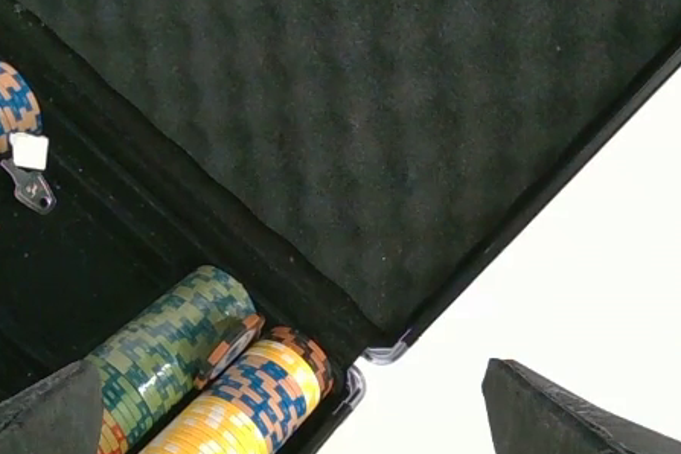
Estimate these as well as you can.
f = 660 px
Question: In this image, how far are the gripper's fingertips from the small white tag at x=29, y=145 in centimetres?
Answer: approximately 21.9 cm

